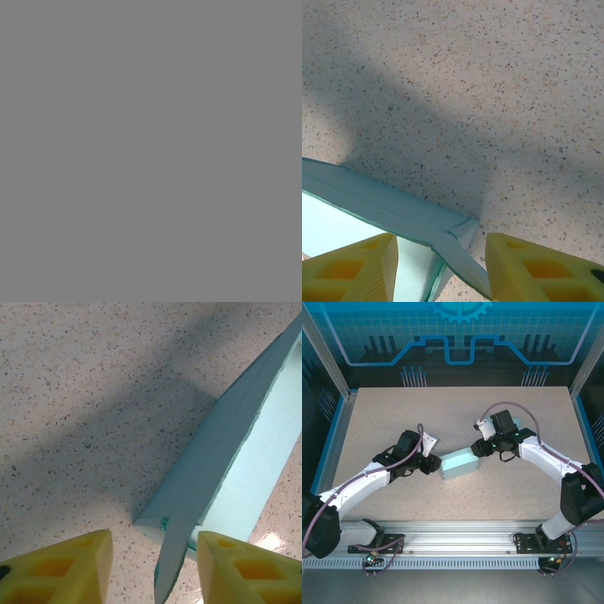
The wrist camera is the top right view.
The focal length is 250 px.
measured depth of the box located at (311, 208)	12.7 centimetres.
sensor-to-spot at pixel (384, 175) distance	24.0 centimetres.
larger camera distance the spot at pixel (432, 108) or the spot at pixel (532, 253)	The spot at pixel (432, 108).
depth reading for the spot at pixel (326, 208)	12.4 centimetres.
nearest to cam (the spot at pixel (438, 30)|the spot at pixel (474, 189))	The spot at pixel (474, 189).
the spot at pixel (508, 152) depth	22.2 centimetres.
